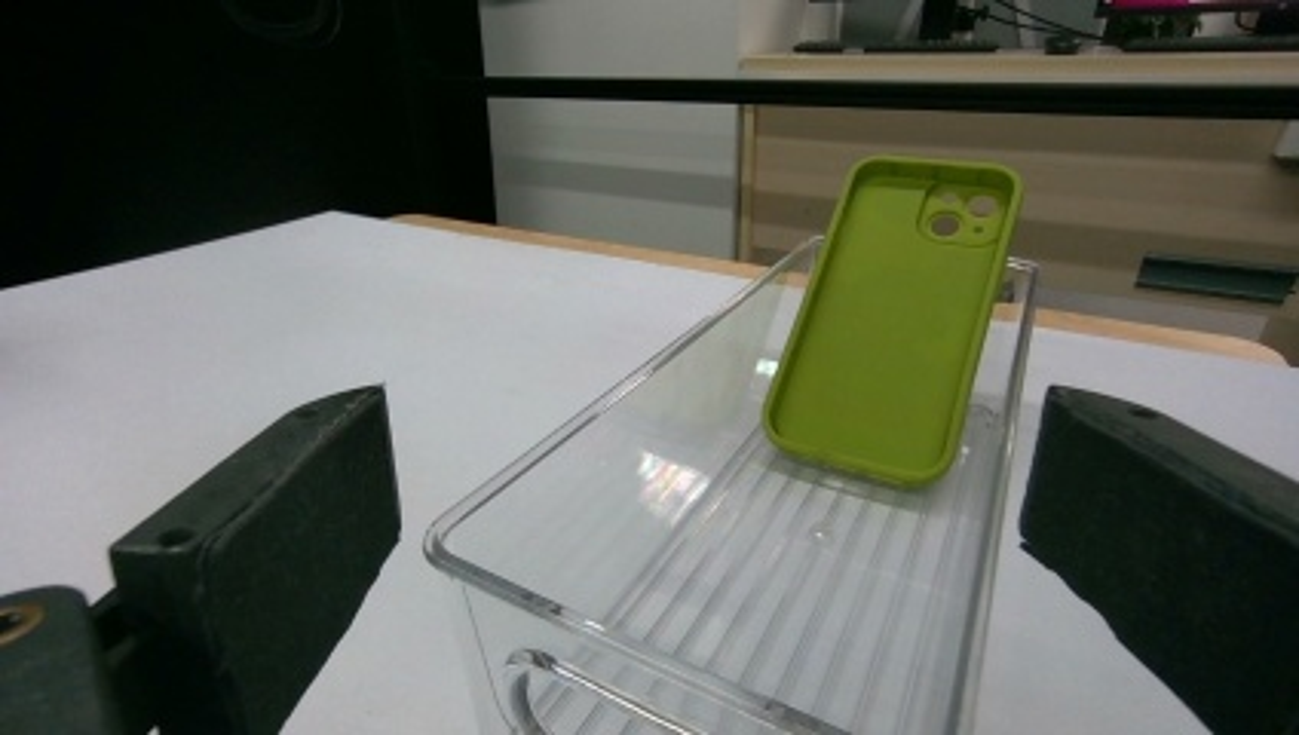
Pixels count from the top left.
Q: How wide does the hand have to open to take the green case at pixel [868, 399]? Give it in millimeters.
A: 73
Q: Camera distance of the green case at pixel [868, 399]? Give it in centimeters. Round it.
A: 27
